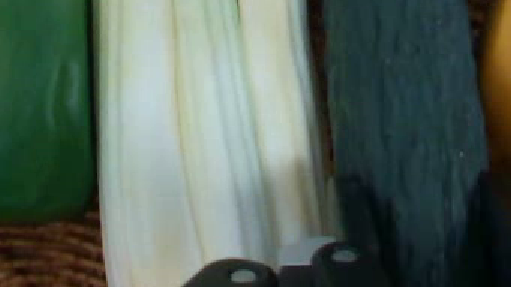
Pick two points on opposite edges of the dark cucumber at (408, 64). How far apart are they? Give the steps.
Actual size ~ 3.2 cm
Edges: (327, 71), (472, 59)
Size in the image = sqrt((472 - 327)**2 + (71 - 59)**2) = 145 px
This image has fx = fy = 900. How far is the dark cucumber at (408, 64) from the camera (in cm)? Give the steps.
Depth = focal length * actual size / size in the image = 900 * 3.2 / 145 = 19.9 cm
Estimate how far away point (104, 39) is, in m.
0.212
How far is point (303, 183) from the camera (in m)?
0.219
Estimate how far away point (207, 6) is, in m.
0.215
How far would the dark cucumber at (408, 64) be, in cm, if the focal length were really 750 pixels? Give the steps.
Depth = focal length * actual size / size in the image = 750 * 3.2 / 145 = 16.6 cm
